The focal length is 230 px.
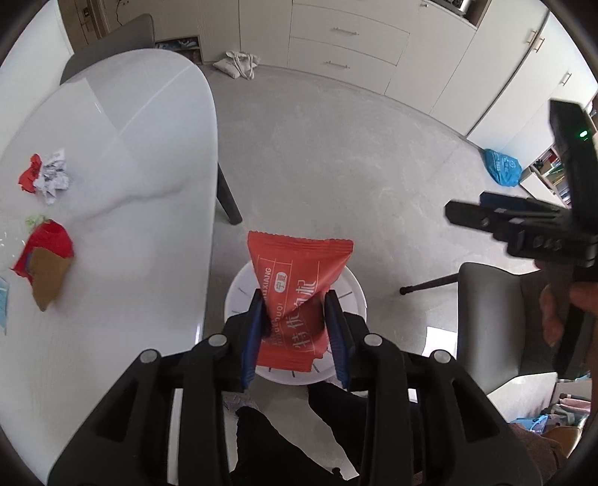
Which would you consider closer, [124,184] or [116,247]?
[116,247]

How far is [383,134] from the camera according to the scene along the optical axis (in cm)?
129.9

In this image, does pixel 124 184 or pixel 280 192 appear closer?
pixel 124 184

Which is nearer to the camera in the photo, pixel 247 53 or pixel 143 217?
pixel 143 217

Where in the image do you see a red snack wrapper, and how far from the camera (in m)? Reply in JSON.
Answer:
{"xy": [299, 269], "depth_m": 0.116}

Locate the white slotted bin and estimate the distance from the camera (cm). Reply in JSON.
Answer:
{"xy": [239, 288], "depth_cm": 41.8}

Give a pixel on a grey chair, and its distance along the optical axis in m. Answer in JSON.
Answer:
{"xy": [486, 299], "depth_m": 0.513}

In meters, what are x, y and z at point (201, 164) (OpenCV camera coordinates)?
(-0.096, -0.081, 0.213)

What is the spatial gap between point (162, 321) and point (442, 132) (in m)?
2.030

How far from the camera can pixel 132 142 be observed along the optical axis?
0.724 feet

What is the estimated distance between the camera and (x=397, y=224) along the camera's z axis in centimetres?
107.4

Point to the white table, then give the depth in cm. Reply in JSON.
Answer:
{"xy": [112, 187], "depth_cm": 19.7}

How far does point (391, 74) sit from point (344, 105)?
465 mm

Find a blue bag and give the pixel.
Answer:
(501,168)

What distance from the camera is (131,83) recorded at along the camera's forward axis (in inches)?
10.81

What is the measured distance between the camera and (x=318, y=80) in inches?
57.02

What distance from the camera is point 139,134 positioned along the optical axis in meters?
0.226

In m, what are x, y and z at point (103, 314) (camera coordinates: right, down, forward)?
(-0.179, 0.067, 0.153)

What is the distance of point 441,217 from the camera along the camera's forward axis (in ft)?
3.685

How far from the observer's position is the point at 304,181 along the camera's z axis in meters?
1.104

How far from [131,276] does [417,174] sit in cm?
144.3

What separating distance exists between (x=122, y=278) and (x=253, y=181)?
38.40 inches
